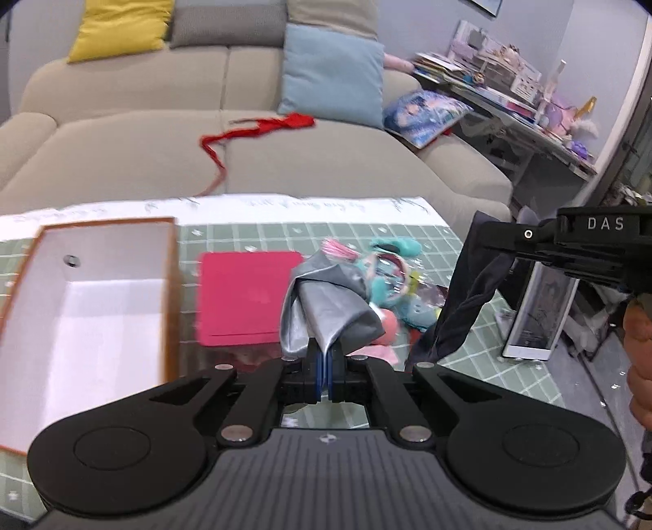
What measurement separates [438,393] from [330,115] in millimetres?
1153

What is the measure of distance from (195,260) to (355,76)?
3.285 feet

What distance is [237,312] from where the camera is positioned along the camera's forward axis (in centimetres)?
27.0

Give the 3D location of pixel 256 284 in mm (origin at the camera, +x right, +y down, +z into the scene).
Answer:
(-71, 12, 299)

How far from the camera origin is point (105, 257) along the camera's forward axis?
1.130ft

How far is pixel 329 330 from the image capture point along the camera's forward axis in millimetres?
134

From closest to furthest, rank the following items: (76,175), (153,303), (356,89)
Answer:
(153,303) → (76,175) → (356,89)

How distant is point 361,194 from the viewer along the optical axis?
0.74 meters

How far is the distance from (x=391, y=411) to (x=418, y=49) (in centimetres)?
175.5

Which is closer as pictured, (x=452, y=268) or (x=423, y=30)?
(x=452, y=268)

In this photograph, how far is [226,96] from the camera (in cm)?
101.2

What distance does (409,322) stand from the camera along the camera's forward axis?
44.2 cm

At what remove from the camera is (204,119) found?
878 mm

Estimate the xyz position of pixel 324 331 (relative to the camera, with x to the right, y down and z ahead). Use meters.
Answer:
(-0.001, 0.026, 0.133)

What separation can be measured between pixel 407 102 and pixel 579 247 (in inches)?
49.87

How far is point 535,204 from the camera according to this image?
5.974 ft

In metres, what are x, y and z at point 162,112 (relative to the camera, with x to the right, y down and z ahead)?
(-0.595, -0.578, 0.871)

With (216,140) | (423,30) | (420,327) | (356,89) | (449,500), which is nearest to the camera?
(449,500)

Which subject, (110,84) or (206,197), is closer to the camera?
(206,197)

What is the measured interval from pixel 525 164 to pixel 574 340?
1344mm

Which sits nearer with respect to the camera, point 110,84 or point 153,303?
point 153,303

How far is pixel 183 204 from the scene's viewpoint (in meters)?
0.54

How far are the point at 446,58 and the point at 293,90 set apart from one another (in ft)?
3.02
